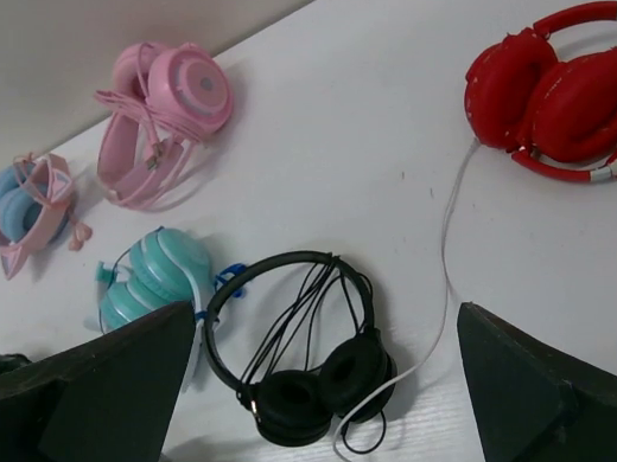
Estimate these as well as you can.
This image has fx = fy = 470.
Input: If the camera image were mistakenly flipped horizontally, would the red headphones @ (580,109) appear to the left or right of the gripper?
(A) right
(B) left
Output: (B) left
Input: To place a cup beside the small black on-ear headphones @ (292,404) on the side away from the red headphones @ (580,109), should it go right or left of the small black on-ear headphones @ (292,404) in the image?
(A) left
(B) right
Output: (A) left
Input: Suppose you tipped the photo onto its side so its top edge faced right. Which of the small black on-ear headphones @ (292,404) or the red headphones @ (580,109) would sit nearer the left edge?
(A) the red headphones
(B) the small black on-ear headphones
Output: (B) the small black on-ear headphones
Input: Trimming the image from the bottom edge upward, which of the small black on-ear headphones @ (292,404) or the red headphones @ (580,109) stays visible longer?
(A) the red headphones
(B) the small black on-ear headphones
Output: (A) the red headphones
